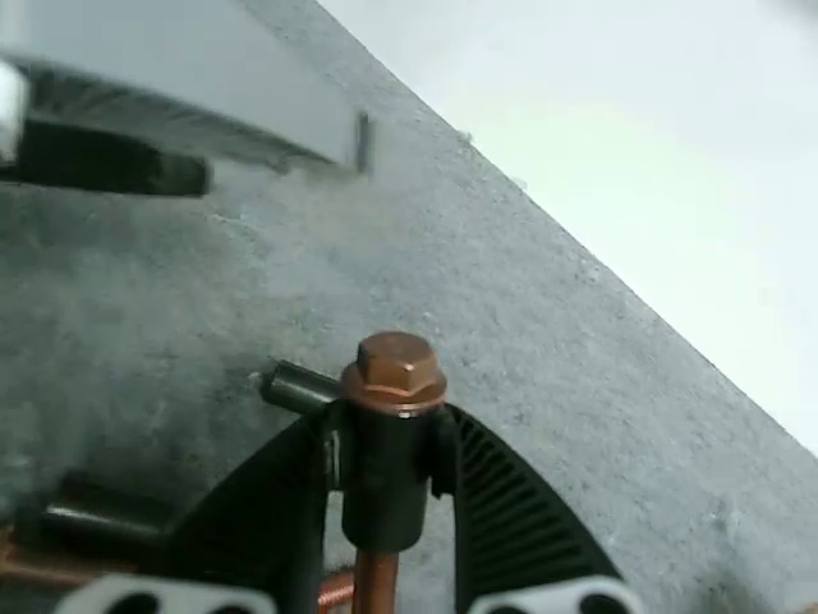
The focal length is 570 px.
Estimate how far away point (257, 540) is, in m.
0.08
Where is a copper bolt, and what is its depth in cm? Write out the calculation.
Location: (396, 377)
Edges: (343, 372), (441, 372)
Apparent span = 441 - 343 = 98 px
Real span: about 2.1 cm
Distance = focal length * real span / apparent span = 570 * 2.1 / 98 = 12.2 cm
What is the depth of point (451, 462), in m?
0.11
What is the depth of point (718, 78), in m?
0.38
